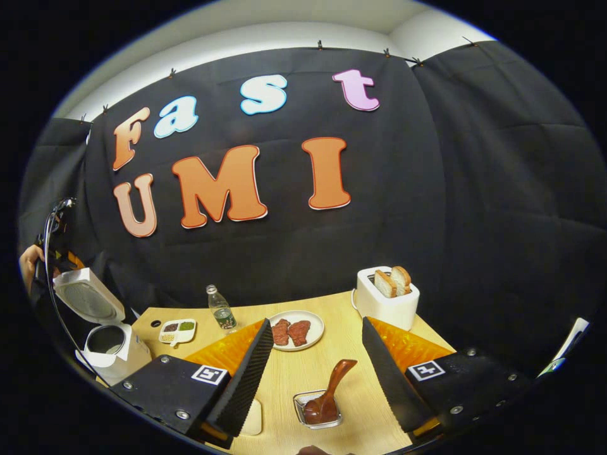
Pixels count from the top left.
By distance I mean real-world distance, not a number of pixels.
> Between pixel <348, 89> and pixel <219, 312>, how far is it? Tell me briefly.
The distance from pixel <219, 312> to pixel <348, 89> is 103.5 centimetres.
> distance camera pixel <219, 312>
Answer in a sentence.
The estimated depth of pixel <219, 312> from the camera is 51.1 centimetres.
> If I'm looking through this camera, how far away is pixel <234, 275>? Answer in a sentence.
From the look of it, pixel <234, 275> is 78.1 centimetres from the camera.
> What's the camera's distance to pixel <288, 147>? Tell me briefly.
From the lens, pixel <288, 147> is about 69.2 centimetres away.
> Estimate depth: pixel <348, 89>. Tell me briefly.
The camera sees pixel <348, 89> at a depth of 65.0 centimetres.
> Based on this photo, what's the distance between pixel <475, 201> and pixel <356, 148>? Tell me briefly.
The straight-line distance between pixel <475, 201> and pixel <356, 148> is 53.1 centimetres.
